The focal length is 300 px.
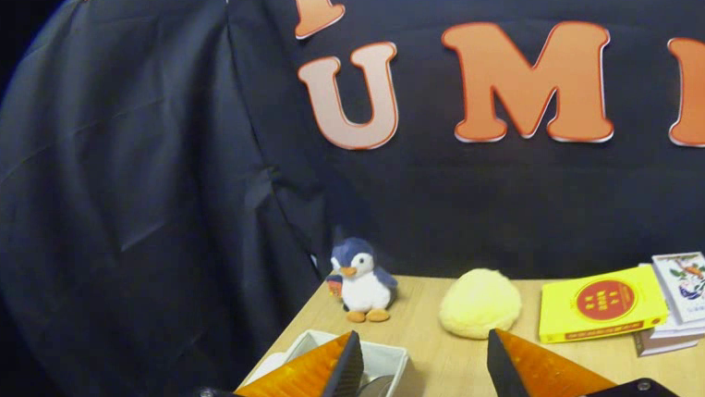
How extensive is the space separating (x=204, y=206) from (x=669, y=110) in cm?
139.2

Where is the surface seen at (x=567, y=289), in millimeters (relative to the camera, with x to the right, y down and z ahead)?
(470, 234, 523)

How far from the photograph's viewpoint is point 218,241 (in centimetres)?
103.7

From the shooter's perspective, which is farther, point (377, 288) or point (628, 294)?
point (377, 288)

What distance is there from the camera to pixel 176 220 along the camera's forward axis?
2.960ft

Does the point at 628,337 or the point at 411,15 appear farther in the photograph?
the point at 411,15

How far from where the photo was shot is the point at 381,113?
791 mm

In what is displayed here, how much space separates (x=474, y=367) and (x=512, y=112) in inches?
25.08

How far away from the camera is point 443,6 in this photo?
1.852 feet

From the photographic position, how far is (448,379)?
0.47 m

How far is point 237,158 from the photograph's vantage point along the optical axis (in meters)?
1.09

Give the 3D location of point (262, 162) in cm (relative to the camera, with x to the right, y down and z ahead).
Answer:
(-35.5, -16.1, 115.1)

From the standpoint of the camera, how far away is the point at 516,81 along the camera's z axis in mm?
550

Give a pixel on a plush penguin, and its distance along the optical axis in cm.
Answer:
[361,281], 68.9 cm

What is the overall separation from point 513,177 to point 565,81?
0.965ft

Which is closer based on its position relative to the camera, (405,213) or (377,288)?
(377,288)

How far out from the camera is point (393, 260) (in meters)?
1.02

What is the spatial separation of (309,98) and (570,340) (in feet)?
3.33
